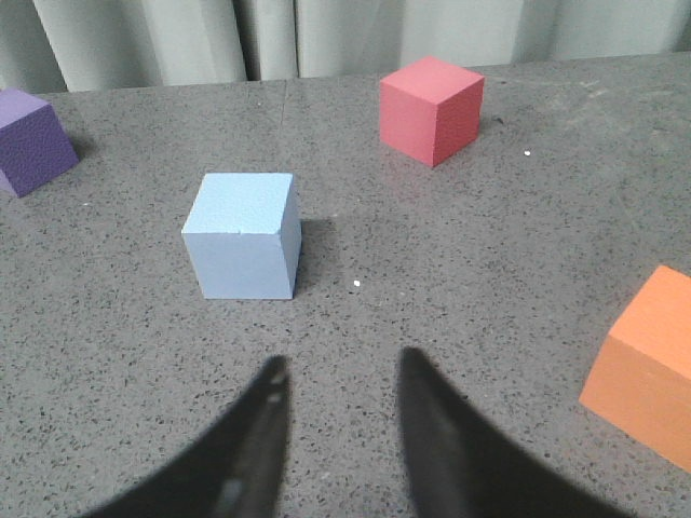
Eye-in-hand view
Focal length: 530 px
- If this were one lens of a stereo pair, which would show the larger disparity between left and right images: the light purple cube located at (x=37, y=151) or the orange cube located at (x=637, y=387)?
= the orange cube
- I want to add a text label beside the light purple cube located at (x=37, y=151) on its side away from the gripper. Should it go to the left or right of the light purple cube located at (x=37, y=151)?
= left
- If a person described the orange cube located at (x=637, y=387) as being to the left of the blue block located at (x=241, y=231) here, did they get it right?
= no
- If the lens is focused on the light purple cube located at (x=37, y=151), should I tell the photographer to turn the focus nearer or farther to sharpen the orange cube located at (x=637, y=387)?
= nearer
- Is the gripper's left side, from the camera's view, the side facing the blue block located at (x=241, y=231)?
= yes
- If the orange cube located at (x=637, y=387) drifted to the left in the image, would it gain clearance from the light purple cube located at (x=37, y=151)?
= no
